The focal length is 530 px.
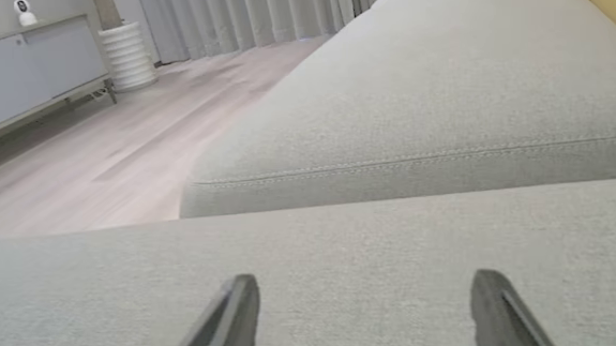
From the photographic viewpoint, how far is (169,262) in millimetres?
324

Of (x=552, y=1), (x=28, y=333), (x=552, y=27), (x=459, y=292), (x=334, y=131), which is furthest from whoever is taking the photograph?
(x=552, y=1)

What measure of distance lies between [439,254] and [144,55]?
11.637 feet

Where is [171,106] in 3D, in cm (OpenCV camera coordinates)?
(-66.4, -31.8, 274.5)

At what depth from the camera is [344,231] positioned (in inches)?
12.10

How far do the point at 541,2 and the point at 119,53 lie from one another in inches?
114.96

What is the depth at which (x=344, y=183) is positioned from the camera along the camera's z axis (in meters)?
0.522

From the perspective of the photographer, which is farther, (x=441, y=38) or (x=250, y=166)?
(x=441, y=38)

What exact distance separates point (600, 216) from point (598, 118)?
0.250 metres

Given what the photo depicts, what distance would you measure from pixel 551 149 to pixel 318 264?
289 mm

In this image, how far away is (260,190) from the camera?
1.813 feet

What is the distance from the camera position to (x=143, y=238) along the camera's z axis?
38.5 cm

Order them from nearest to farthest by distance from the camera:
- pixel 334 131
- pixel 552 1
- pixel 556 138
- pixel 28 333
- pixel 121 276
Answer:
pixel 28 333 → pixel 121 276 → pixel 556 138 → pixel 334 131 → pixel 552 1

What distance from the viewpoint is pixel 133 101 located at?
3155 millimetres

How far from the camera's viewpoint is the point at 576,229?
0.795 feet

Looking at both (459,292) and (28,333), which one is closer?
(459,292)

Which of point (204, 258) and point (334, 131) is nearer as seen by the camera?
point (204, 258)

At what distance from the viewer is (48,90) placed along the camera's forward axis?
2766 millimetres

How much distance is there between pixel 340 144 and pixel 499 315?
0.460 m

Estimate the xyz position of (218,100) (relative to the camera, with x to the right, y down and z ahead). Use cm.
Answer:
(-42.2, -33.9, 263.6)

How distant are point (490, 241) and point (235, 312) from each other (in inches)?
7.46

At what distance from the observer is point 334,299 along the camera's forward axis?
0.234m

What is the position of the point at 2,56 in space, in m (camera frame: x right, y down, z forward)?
(-1.358, -0.511, 2.560)
